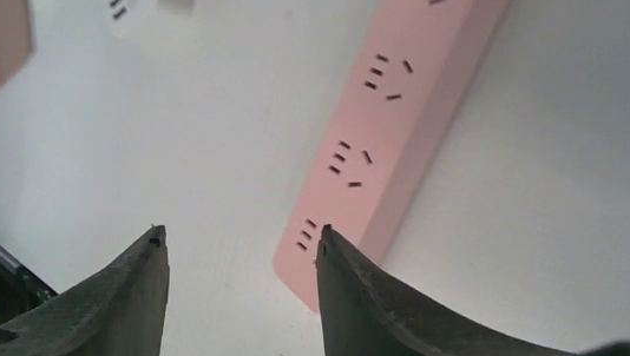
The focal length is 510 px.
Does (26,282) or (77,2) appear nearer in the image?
(77,2)

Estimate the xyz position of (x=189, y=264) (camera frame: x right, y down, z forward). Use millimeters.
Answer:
(-84, 58, 331)

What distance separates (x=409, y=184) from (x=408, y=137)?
0.026 metres

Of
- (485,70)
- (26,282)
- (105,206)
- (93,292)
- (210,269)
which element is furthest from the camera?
(26,282)

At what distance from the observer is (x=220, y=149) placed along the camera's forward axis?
315 mm

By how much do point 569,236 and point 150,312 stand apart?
0.180m

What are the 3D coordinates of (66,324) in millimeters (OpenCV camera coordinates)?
(-39, 23, 75)

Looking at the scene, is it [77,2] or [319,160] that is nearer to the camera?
[319,160]

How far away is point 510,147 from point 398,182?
5.1 cm

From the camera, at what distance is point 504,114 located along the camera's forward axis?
233 millimetres

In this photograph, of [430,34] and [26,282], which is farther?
[26,282]

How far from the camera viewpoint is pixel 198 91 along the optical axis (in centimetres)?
32.3

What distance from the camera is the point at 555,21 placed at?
223 mm

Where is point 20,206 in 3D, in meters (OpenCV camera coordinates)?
(-0.271, 0.027, 0.437)

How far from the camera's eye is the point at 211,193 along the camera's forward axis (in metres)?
0.320

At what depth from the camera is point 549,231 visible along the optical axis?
0.743 feet

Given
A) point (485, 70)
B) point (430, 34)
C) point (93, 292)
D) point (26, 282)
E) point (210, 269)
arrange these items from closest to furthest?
point (93, 292), point (430, 34), point (485, 70), point (210, 269), point (26, 282)

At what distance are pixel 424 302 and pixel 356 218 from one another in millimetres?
138

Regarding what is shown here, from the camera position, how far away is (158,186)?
344mm

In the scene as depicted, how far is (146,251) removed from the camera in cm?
11.5

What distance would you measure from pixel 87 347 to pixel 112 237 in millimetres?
328

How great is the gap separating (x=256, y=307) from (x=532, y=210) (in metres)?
0.161

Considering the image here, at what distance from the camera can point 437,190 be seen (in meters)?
0.249
